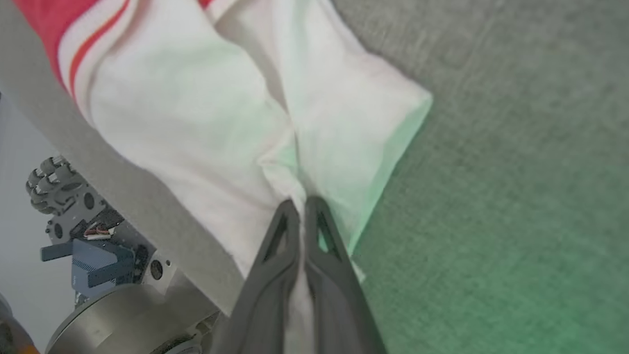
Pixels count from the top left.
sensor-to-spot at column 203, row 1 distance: 8.5 cm.
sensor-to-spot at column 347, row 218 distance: 9.4 cm.
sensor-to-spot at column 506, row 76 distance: 7.7 cm.
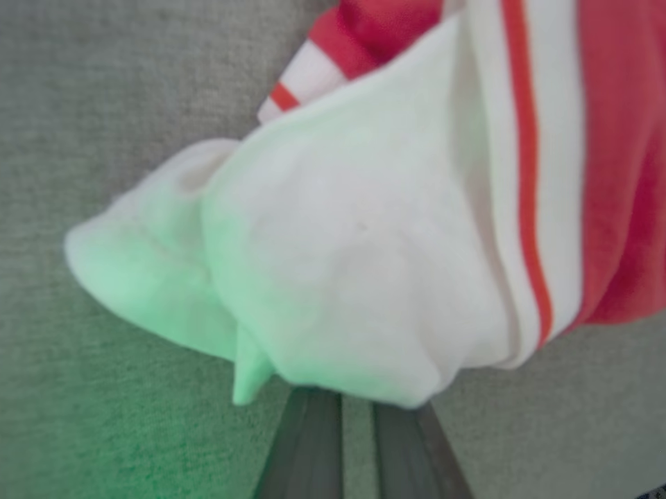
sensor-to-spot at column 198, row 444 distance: 9.4 cm.
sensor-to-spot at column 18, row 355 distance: 8.1 cm.
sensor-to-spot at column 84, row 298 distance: 8.4 cm.
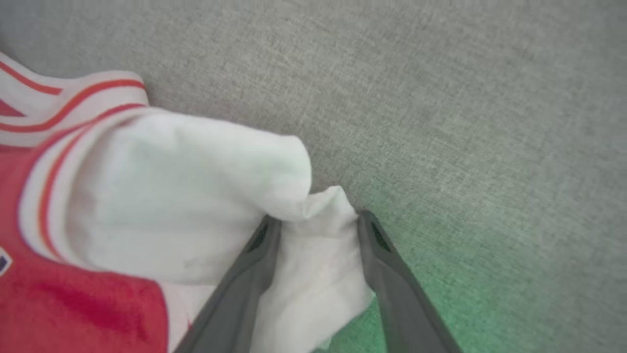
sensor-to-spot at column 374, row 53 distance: 10.3 cm.
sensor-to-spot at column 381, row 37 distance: 10.4 cm.
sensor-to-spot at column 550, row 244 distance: 9.0 cm.
